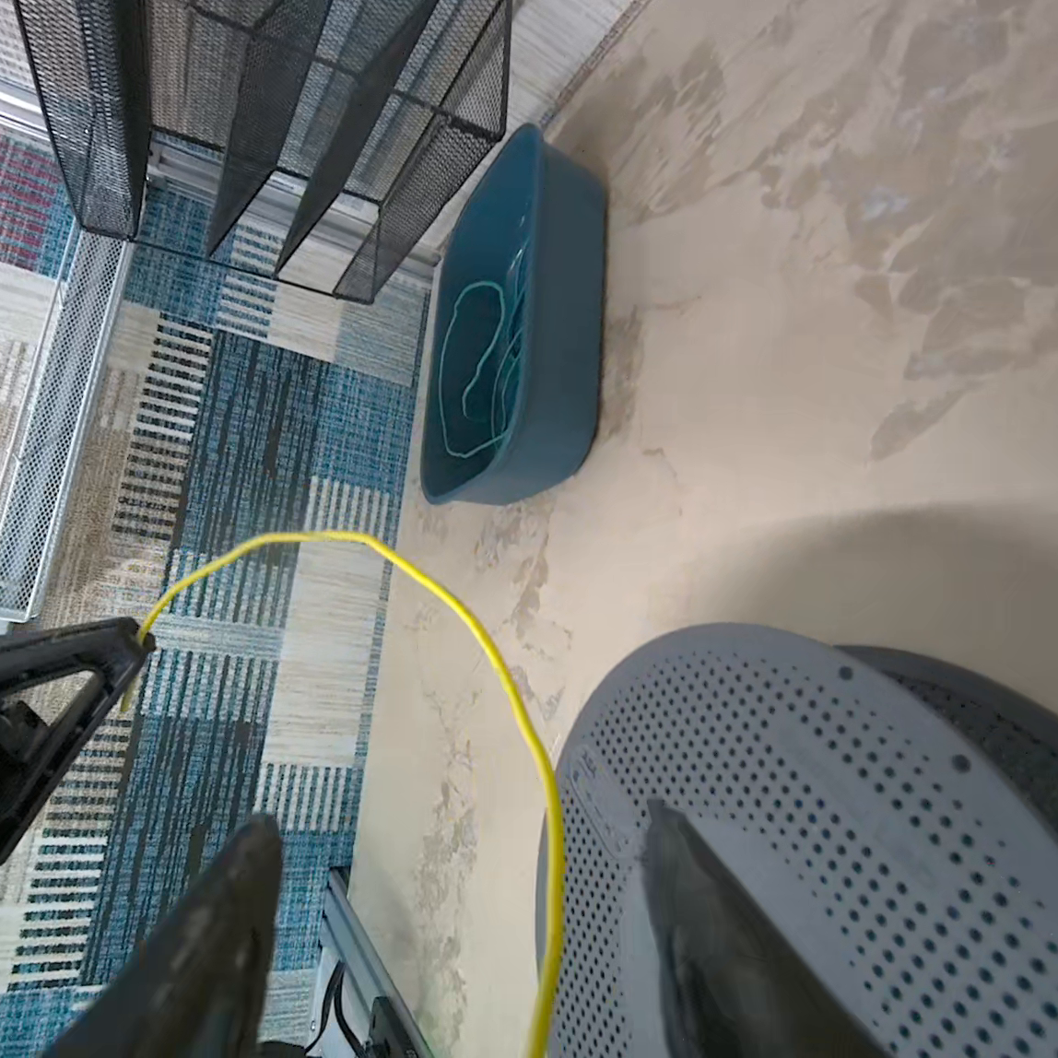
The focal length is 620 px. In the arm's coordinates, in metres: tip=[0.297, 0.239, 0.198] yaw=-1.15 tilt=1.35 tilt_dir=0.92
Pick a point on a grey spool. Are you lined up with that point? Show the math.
Grey spool: pixel (946, 864)
Spot straight below the gripper: (927, 867)
Offset right in the picture ≈ 0.004 m
Offset up in the picture ≈ 0.000 m
Picture right, in the arm's axes = (cos(yaw), sin(yaw)) = (cos(-1.15), sin(-1.15)) = (0.408, -0.913)
Picture up, in the arm's axes = (-sin(yaw), cos(yaw)) = (0.913, 0.408)
Move = offset right × picture right + offset up × picture up = 0.004 × (0.408, -0.913) + 0.000 × (0.913, 0.408) = (0.002, -0.004) m
Goal = tip + move = (0.297, 0.239) + (0.002, -0.004) = (0.299, 0.235) m
Distance to move = √(0.002² + (-0.004)²) = 0.004 m
Lined up (within 0.02 m)? 0.004 < 0.02, so yes
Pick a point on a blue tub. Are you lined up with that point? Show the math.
Blue tub: pixel (535, 399)
Spot straight below the gripper: (927, 867)
Offset right in the picture ≈ -0.136 m
Offset up in the picture ≈ 0.233 m
Picture right, in the arm's axes = (cos(yaw), sin(yaw)) = (cos(-1.15), sin(-1.15)) = (0.408, -0.913)
Picture up, in the arm's axes = (-sin(yaw), cos(yaw)) = (0.913, 0.408)
Move = offset right × picture right + offset up × picture up = -0.136 × (0.408, -0.913) + 0.233 × (0.913, 0.408) = (0.157, 0.219) m
Goal = tip + move = (0.297, 0.239) + (0.157, 0.219) = (0.454, 0.458) m
Distance to move = √(0.157² + 0.219²) = 0.269 m
Lined up (within 0.02 m)? 0.269 ≥ 0.02, so no
